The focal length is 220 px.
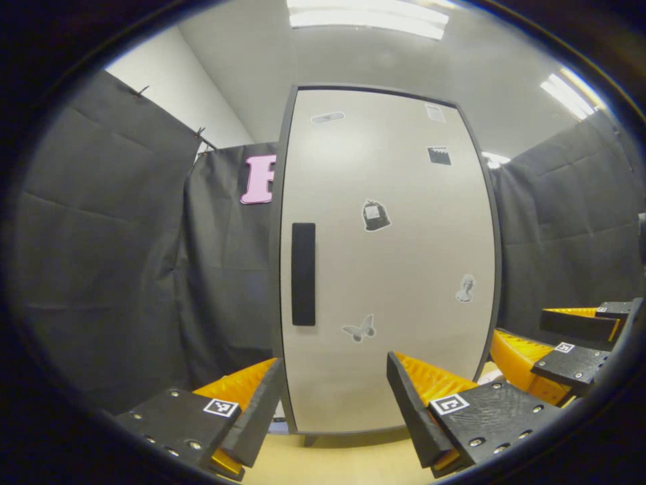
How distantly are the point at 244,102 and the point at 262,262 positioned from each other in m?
2.528

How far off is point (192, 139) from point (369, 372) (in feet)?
5.114

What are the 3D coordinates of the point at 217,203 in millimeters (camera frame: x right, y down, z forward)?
(-563, -235, 1036)

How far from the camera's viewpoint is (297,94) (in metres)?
0.345

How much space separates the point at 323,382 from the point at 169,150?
1.321 metres

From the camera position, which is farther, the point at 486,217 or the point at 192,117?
the point at 192,117

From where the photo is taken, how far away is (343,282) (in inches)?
11.13

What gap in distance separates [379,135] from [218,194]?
1005 millimetres

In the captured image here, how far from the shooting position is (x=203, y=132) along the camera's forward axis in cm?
116.8

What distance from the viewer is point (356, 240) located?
0.289 m

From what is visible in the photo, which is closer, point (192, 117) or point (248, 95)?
point (192, 117)

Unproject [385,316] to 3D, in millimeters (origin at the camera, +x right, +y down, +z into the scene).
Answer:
(87, 119, 276)

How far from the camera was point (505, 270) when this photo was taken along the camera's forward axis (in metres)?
0.694

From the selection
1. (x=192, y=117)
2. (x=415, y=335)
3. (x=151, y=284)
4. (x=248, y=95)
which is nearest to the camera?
(x=415, y=335)

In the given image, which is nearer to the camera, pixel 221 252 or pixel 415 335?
pixel 415 335

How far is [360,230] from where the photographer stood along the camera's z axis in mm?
291

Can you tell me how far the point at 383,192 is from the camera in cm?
29.8

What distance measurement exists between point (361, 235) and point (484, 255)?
0.710ft

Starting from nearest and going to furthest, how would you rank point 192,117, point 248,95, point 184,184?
point 184,184 < point 192,117 < point 248,95

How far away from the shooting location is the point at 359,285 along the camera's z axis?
282mm

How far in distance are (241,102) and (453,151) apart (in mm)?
2867

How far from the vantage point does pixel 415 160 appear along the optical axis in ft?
1.002

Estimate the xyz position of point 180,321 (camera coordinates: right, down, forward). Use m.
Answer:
(-0.710, 0.438, 0.823)
